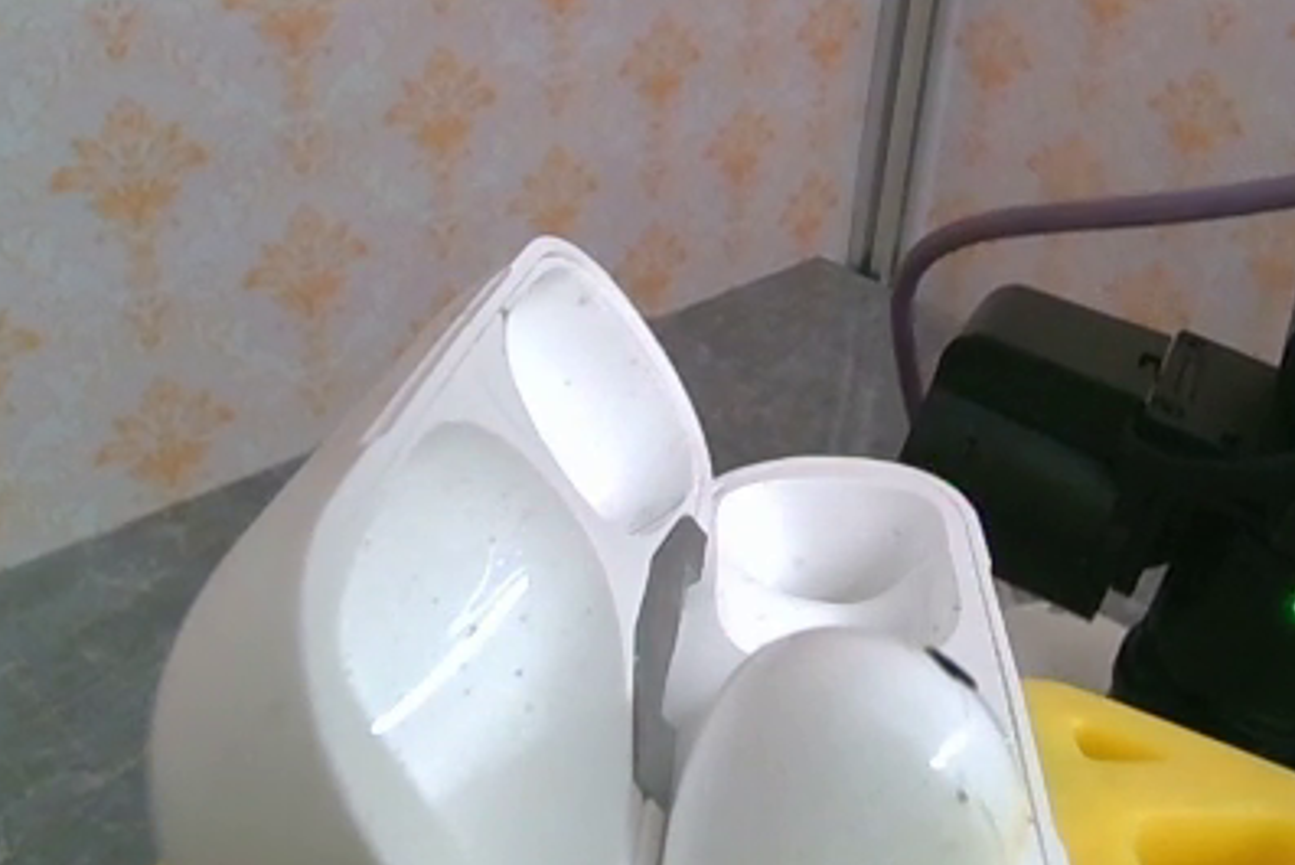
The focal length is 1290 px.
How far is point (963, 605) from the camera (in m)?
0.083
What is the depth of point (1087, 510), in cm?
29.8
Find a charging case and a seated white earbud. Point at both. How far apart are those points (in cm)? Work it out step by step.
Charging case: at (402, 817), depth: about 5.0 cm
Seated white earbud: at (846, 840), depth: about 5.2 cm
Difference in the image plane: about 1.7 cm
Depth difference = 5.2 - 5.0 = 0.2 cm
Distance = sqrt(difference in the image plane^2 + depth difference^2) = sqrt(1.7^2 + 0.2^2) = 1.7 cm
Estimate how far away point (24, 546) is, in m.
0.523
